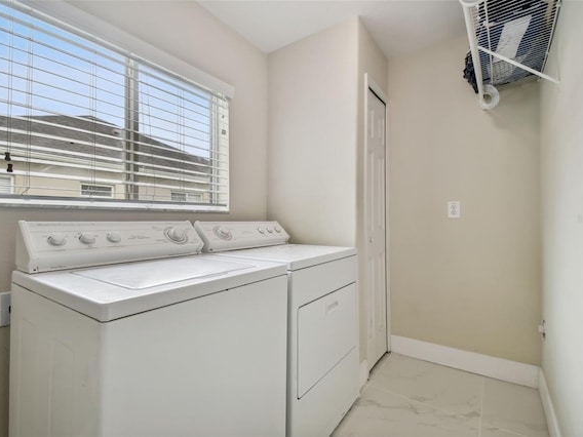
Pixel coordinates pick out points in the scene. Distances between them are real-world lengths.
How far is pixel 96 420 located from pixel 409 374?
205 cm

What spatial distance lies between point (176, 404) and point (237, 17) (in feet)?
7.09

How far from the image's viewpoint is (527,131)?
1.98 m

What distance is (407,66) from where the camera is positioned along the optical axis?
242cm

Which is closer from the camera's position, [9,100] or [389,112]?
[9,100]

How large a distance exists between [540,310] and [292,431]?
1.82 meters

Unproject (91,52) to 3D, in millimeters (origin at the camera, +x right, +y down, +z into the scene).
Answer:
(-930, -772, 1328)

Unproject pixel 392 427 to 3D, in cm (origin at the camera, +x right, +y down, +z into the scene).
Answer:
(54, 112, 157)

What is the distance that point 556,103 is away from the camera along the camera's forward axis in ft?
4.82

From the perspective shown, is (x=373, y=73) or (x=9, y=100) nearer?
(x=9, y=100)

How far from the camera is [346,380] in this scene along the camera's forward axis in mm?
1641

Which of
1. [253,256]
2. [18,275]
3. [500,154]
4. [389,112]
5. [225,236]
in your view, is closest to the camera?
[18,275]

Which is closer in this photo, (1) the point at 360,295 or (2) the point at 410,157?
(1) the point at 360,295

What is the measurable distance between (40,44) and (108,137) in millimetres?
418

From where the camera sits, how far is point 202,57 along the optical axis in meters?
1.82

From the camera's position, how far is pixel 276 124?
7.50 feet

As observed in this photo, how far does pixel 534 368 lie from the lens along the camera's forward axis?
6.39 feet

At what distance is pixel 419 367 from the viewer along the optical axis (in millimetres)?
2200

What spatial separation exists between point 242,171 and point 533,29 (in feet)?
5.85

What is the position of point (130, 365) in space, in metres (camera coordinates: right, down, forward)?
(-0.38, 0.35, 0.68)

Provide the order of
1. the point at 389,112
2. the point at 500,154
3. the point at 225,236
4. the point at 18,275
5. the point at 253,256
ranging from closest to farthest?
the point at 18,275 → the point at 253,256 → the point at 225,236 → the point at 500,154 → the point at 389,112

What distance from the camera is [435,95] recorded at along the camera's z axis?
2.30 metres

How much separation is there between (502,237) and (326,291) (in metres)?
1.46
